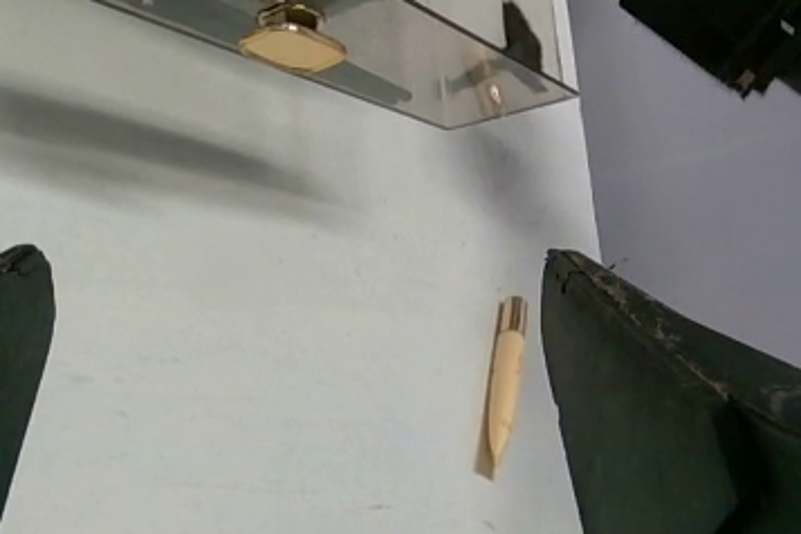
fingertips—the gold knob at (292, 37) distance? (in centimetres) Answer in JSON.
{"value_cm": 16.3}

